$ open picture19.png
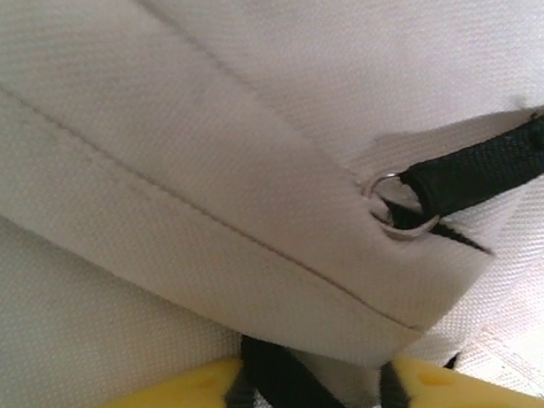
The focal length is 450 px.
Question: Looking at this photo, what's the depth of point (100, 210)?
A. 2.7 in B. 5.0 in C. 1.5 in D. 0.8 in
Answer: A.

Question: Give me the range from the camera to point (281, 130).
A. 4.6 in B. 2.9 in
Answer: B.

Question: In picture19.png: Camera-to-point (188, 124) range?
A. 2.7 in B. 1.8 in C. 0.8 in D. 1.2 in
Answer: A.

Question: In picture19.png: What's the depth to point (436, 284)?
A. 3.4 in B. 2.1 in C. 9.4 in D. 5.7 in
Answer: A.

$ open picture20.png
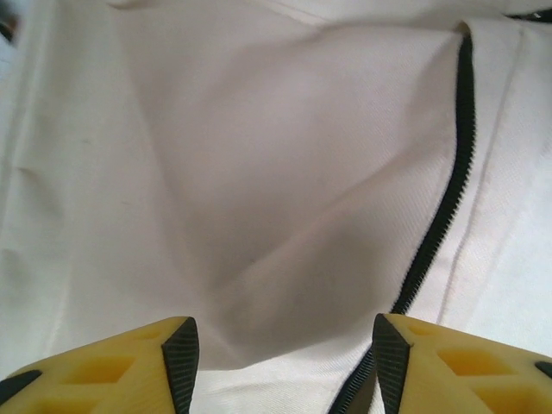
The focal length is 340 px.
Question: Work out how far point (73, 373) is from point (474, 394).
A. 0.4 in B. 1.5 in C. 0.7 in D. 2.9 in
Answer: D.

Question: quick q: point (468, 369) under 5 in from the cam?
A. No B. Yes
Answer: B.

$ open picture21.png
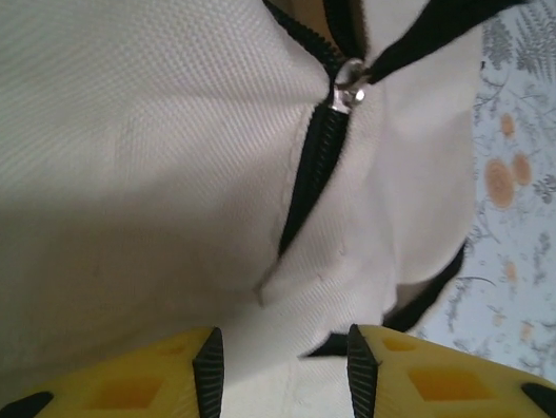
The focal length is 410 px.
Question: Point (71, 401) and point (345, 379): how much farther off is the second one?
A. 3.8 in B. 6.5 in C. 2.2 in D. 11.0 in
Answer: A.

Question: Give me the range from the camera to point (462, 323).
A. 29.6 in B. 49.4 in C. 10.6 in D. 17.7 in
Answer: C.

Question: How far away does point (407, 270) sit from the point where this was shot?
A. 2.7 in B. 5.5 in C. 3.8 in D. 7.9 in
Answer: D.

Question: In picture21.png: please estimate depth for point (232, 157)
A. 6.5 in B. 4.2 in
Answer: B.

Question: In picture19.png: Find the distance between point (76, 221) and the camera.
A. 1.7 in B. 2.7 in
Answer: B.

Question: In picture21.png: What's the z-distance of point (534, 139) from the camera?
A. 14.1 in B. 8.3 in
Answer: A.

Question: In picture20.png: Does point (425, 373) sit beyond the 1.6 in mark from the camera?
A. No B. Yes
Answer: B.

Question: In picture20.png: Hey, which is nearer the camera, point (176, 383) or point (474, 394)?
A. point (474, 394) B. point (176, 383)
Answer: A.

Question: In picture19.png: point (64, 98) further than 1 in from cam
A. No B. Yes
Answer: B.

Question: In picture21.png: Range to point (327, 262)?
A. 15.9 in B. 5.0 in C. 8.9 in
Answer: B.

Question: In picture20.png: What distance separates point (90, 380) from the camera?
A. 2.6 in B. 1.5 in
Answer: A.

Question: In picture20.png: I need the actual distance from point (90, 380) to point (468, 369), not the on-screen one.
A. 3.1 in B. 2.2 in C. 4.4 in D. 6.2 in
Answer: A.

